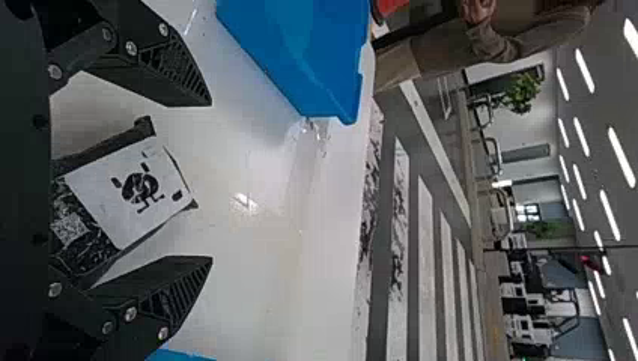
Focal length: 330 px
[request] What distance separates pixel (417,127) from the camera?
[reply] 4.30 m
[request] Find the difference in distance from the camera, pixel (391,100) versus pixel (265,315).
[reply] 3.19 m
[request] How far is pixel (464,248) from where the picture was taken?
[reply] 5.44 m
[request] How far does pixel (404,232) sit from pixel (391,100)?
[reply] 1.43 m
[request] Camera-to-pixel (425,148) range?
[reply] 4.42 m
